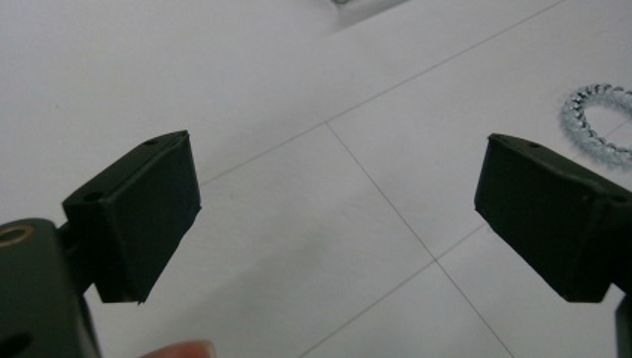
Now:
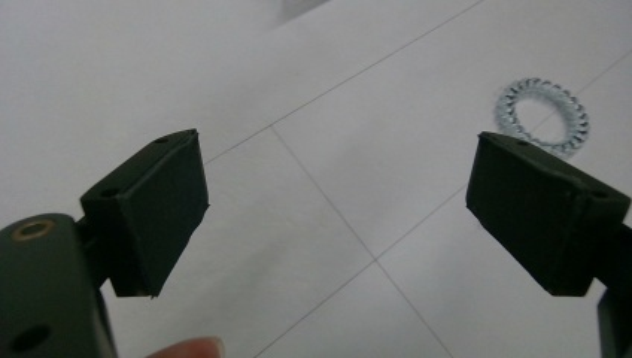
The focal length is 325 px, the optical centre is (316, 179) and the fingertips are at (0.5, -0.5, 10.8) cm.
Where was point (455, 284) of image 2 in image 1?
[524, 290]
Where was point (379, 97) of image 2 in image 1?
[436, 99]
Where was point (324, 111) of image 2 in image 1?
[380, 110]
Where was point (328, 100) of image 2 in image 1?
[384, 100]
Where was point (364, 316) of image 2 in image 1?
[422, 320]
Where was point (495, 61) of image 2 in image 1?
[559, 68]
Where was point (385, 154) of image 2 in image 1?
[443, 153]
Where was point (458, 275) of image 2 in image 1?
[528, 281]
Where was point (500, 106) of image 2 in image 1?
[566, 112]
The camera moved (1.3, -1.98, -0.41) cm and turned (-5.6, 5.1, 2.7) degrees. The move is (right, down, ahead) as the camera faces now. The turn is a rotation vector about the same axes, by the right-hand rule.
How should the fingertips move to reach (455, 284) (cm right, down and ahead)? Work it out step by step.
In image 1: (524, 290)
Lens distortion: small
Without the rotation = (524, 290) rotated by (5.6, -5.1, -2.7) degrees = (485, 243)
Shift in y = 243 − 284 = -41 px
Pixels from centre = 243 − 179 = 64 px
Depth = (focal length × move down − pixels from centre × move ahead) ÷ shift = (325 × (-1.98) − 64 × (-0.41)) ÷ (-41) = (-643.5 − (-26.24)) ÷ (-41) = -617.26 ÷ (-41) = 15.1 cm
Right of the camera = (x − centre x) × depth ÷ focal length = (455 − 316) × 15.1 ÷ 325 = 6.5 cm
Down from the camera = (y − centre y) × depth ÷ focal length = (284 − 179) × 15.1 ÷ 325 = 4.9 cm
From the fingertips = (right, down, depth) − fingertips = (6.5, 4.9, 15.1) − (0.5, -0.5, 10.8) = (6.0, 5.4, 4.3) cm
Between the fingers? no
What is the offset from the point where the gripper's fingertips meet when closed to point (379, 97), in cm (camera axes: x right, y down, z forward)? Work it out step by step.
In image 1: (436, 99)
Lens distortion: small
Without the rotation = (436, 99) rotated by (5.6, -5.1, -2.7) degrees = (403, 62)
Shift in y = 62 − 97 = -35 px
Pixels from centre = 62 − 179 = -117 px
Depth = (focal length × move down − pixels from centre × move ahead) ÷ shift = (325 × (-1.98) − (-117) × (-0.41)) ÷ (-35) = (-643.5 − 47.97) ÷ (-35) = -691.47 ÷ (-35) = 19.8 cm
Right of the camera = (x − centre x) × depth ÷ focal length = (379 − 316) × 19.8 ÷ 325 = 3.8 cm
Down from the camera = (y − centre y) × depth ÷ focal length = (97 − 179) × 19.8 ÷ 325 = -5.0 cm
From the fingertips = (right, down, depth) − fingertips = (3.8, -5.0, 19.8) − (0.5, -0.5, 10.8) = (3.3, -4.5, 9.0) cm
Between the fingers? no
